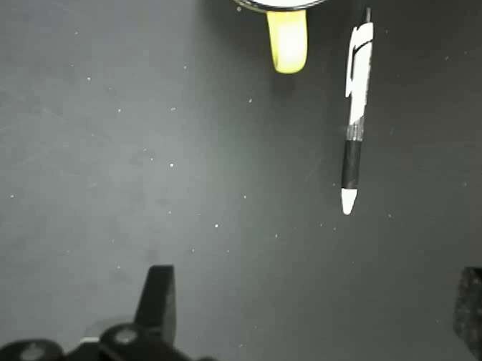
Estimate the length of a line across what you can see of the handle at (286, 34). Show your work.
Real size ~ 3.4 cm
Endpoints: (285, 12), (289, 74)
Size in pixels = sqrt((289 - 285)**2 + (74 - 12)**2) = 62 px
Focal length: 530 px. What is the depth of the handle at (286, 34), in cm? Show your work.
Distance = focal length * real size / size in pixels = 530 * 3.4 / 62 = 29.1 cm
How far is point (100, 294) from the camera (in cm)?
41.4
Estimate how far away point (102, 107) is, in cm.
36.8
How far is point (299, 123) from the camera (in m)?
0.37
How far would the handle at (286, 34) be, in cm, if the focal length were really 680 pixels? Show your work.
Distance = focal length * real size / size in pixels = 680 * 3.4 / 62 = 37.3 cm
